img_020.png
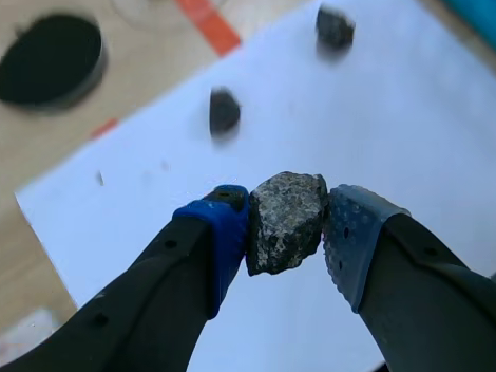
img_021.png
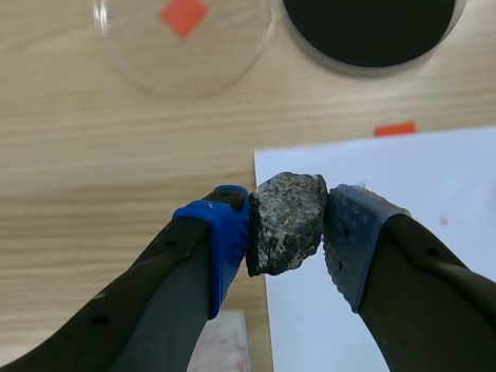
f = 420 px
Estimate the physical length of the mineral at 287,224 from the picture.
The real-world length of the mineral at 287,224 comes to approximately 3.2 centimeters.
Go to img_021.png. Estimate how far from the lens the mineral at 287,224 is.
The z-distance from the camera to the mineral at 287,224 is 12.7 centimeters.
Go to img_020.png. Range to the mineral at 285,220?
Seen from the camera, the mineral at 285,220 lies at a depth of 13.2 centimeters.
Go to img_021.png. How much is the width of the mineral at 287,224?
The estimated width of the mineral at 287,224 is 2.2 centimeters.
